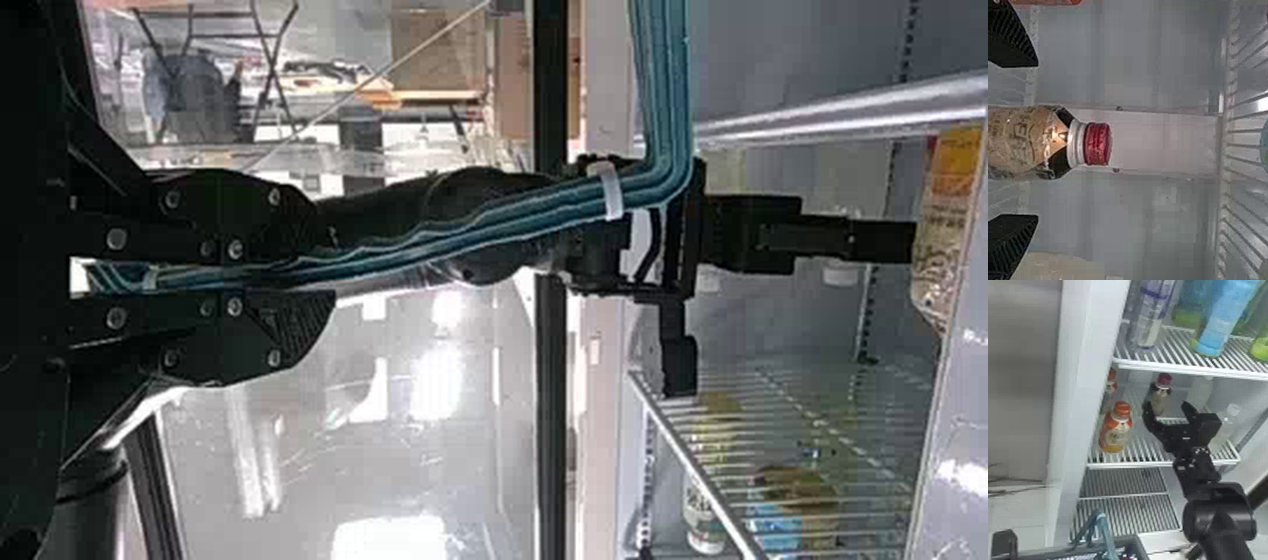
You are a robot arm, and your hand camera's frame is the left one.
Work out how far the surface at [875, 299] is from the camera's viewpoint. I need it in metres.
0.642 m.

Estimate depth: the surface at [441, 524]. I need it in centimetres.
72.3 cm.

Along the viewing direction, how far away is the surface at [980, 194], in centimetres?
12.8 cm.

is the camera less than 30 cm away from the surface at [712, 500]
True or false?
False.

